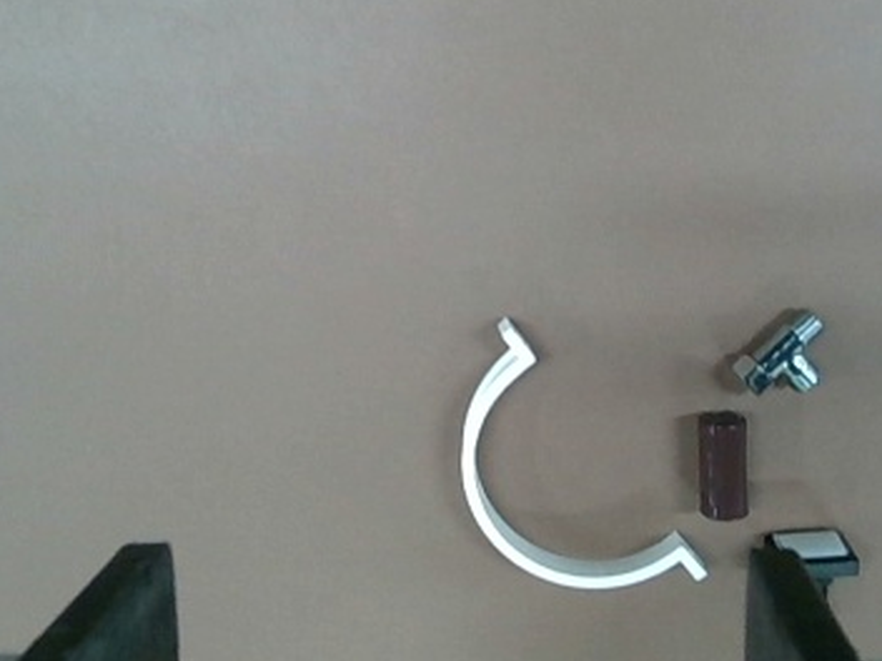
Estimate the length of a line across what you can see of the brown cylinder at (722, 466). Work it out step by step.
True size ≈ 6.5 cm
Opposite edges: (721, 411), (724, 519)
Apparent size = √((724 - 721)² + (519 - 411)²) = 108 px
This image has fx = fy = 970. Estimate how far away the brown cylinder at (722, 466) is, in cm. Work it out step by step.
Distance from the camera = focal length · true size / apparent size = 970 · 6.5 / 108 = 58.4 cm
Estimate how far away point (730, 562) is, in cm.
61.7
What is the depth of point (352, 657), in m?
0.616
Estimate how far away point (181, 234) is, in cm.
57.8
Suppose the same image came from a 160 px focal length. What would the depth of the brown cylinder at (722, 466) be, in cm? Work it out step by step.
Distance from the camera = focal length · true size / apparent size = 160 · 6.5 / 108 = 9.6 cm
